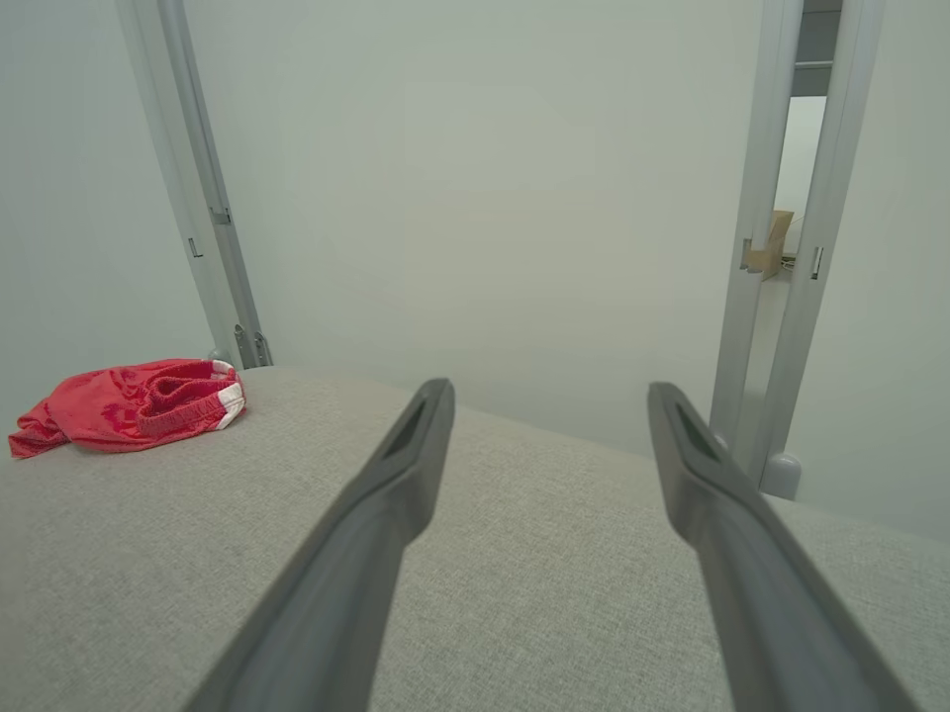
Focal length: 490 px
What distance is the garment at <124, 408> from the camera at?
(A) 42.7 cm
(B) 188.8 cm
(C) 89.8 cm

A

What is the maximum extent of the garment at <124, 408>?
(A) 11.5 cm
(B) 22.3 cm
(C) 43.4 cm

B

